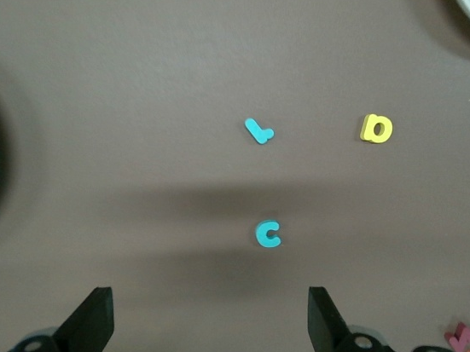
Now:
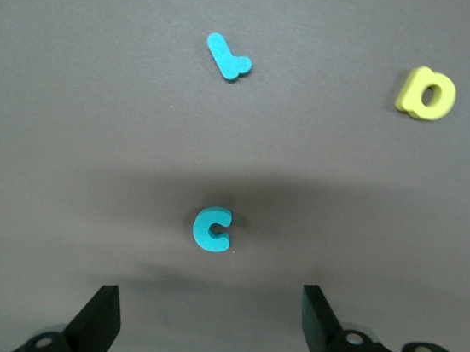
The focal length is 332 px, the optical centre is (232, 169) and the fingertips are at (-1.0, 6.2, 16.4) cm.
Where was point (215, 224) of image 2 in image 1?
[269, 230]
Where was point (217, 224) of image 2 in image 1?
[271, 230]
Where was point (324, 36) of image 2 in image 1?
[312, 106]
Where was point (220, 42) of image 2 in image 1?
[253, 123]
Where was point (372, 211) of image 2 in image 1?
[359, 200]
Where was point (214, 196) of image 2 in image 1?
[264, 213]
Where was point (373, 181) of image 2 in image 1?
[356, 183]
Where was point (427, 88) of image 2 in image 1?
[376, 124]
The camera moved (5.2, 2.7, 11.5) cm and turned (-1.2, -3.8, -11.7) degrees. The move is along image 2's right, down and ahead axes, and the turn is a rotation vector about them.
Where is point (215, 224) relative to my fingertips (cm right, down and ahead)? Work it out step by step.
In image 1: (269, 230)
Lens distortion: small
Without the rotation = (269, 230) rotated by (1.2, 3.8, 11.7) degrees = (279, 232)
Disparity in x = 279 - 215 = 64 px
Pixels from centre = 279 - 232 = 47 px
Depth = (focal length · move right - pixels from centre · move ahead) / disparity = (332 · 5.2 - 47 · 11.5) / 64 = (1726.4 - 540.5) / 64 = 1185.9 / 64 = 18.5 cm
Right of the camera = (x - centre x) · depth / focal length = (215 - 232) · 18.5 / 332 = -0.9 cm
Down from the camera = (y - centre y) · depth / focal length = (224 - 169) · 18.5 / 332 = 3.1 cm
From the fingertips = (right, down, depth) - fingertips = (-0.9, 3.1, 18.5) - (-1.0, 6.2, 16.4) = (0.1, -3.1, 2.1) cm
Between the fingers? no
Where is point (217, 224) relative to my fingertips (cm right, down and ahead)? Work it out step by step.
In image 1: (271, 230)
Lens distortion: small
Without the rotation = (271, 230) rotated by (1.2, 3.8, 11.7) degrees = (281, 232)
Disparity in x = 281 - 217 = 64 px
Pixels from centre = 281 - 232 = 49 px
Depth = (focal length · move right - pixels from centre · move ahead) / disparity = (332 · 5.2 - 49 · 11.5) / 64 = (1726.4 - 563.5) / 64 = 1162.9 / 64 = 18.2 cm
Right of the camera = (x - centre x) · depth / focal length = (217 - 232) · 18.2 / 332 = -0.8 cm
Down from the camera = (y - centre y) · depth / focal length = (224 - 169) · 18.2 / 332 = 3.0 cm
From the fingertips = (right, down, depth) - fingertips = (-0.8, 3.0, 18.2) - (-1.0, 6.2, 16.4) = (0.2, -3.2, 1.8) cm
Between the fingers? no
